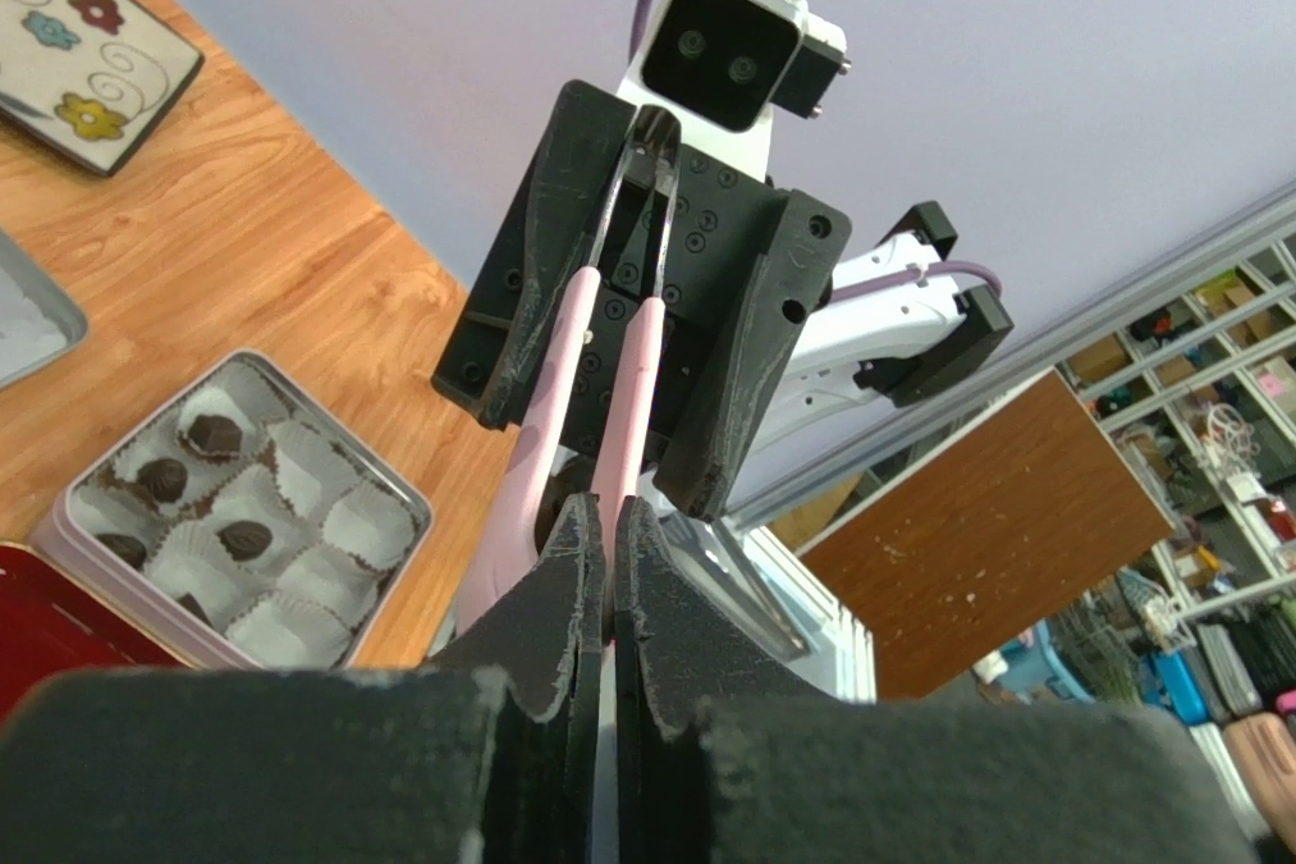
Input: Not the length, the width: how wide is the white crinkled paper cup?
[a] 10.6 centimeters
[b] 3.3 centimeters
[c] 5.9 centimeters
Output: c
